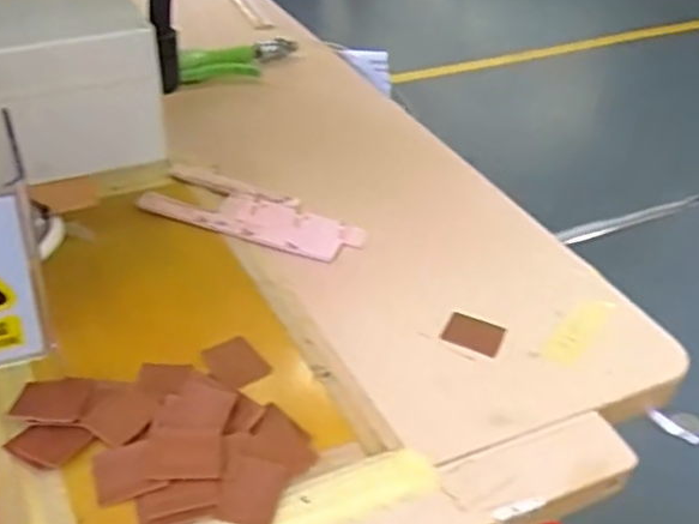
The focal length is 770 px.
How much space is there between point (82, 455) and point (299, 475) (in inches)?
4.79

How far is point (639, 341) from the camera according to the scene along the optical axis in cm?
54.3

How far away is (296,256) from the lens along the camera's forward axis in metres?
0.580

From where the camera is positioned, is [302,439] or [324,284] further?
[324,284]

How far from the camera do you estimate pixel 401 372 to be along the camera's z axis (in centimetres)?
50.7

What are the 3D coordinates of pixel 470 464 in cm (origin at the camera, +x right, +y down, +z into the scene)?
(7.0, 11.9, 45.1)

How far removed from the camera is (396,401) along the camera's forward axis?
489mm

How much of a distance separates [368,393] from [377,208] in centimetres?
20.6

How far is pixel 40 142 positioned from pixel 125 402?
0.155 m

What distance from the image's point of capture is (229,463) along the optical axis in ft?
1.374

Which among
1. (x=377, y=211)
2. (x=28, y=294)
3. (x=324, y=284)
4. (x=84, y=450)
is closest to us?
(x=28, y=294)

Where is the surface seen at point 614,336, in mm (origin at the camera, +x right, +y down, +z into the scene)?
(183, 52, 545)

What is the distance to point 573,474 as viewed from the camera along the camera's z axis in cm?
45.7

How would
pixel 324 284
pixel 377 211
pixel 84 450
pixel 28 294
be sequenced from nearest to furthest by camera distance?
pixel 28 294 → pixel 84 450 → pixel 324 284 → pixel 377 211

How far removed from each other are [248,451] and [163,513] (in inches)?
2.31

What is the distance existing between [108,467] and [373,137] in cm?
45.6

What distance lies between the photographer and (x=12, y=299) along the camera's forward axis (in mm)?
365

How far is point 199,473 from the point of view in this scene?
410 mm

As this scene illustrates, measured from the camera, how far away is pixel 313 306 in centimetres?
54.4

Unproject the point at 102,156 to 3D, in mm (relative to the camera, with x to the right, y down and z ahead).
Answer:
(-149, -64, 454)

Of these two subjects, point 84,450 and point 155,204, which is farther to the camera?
point 155,204

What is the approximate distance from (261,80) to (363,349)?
1.325ft

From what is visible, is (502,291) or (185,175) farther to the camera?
(185,175)
